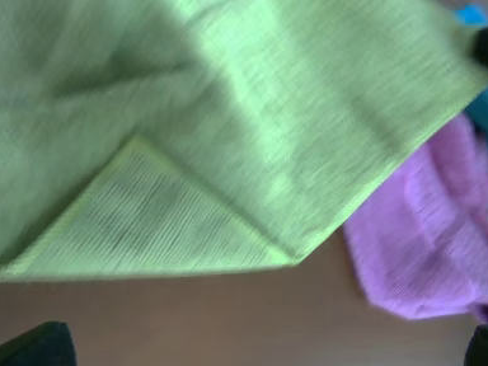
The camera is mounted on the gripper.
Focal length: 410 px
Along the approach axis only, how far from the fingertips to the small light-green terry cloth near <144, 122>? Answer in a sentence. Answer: The axial distance from the jaws to the small light-green terry cloth near <144, 122> is 4.8 inches.
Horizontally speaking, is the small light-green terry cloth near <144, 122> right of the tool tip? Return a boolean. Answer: false
